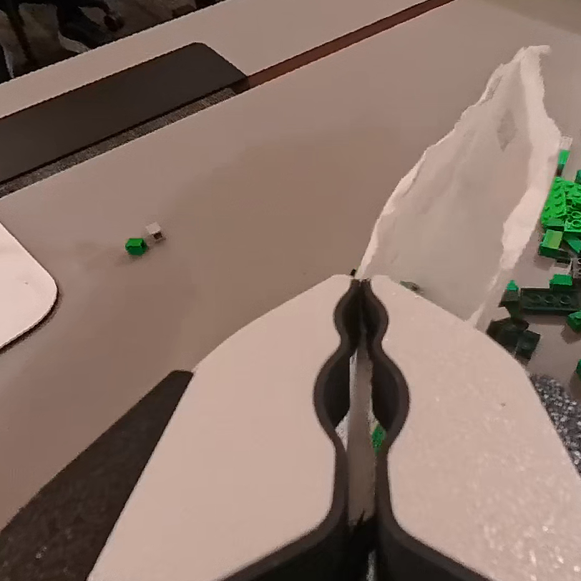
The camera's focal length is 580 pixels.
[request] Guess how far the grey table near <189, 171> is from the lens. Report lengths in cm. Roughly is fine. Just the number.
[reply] 45
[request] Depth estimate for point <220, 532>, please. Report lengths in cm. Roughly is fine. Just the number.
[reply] 7
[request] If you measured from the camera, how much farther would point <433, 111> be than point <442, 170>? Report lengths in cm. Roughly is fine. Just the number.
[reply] 31
